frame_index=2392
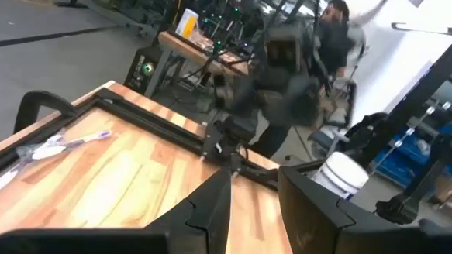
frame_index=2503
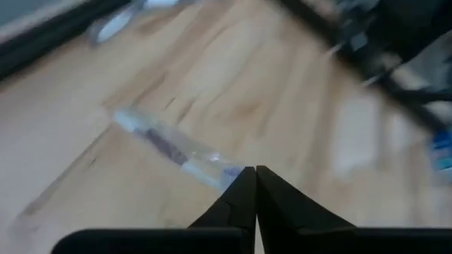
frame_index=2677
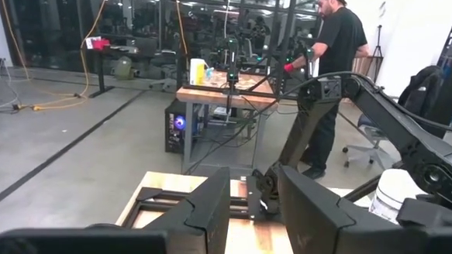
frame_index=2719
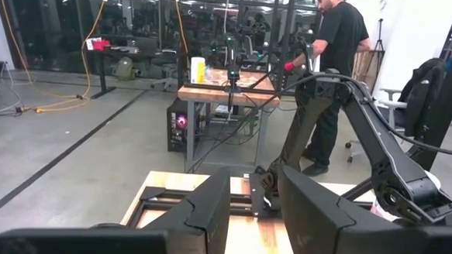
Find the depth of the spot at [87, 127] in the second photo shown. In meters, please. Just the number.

0.247

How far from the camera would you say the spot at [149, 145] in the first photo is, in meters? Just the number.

0.636

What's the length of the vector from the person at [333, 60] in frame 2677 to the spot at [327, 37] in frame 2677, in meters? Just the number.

0.192

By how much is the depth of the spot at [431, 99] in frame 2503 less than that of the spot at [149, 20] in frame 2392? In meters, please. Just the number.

4.037

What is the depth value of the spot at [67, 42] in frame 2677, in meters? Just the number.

4.634

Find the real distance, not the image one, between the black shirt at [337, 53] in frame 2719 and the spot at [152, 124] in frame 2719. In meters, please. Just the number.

2.418

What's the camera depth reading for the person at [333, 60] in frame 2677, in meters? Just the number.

2.028

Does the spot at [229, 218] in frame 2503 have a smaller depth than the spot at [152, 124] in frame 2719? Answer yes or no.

Yes

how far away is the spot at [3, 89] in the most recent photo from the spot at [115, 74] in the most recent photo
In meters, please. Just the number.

1.732

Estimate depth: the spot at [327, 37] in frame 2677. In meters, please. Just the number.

1.987

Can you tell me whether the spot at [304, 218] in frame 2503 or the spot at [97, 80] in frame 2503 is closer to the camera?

spot at [304, 218] in frame 2503

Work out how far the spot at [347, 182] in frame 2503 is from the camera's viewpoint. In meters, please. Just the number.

0.369

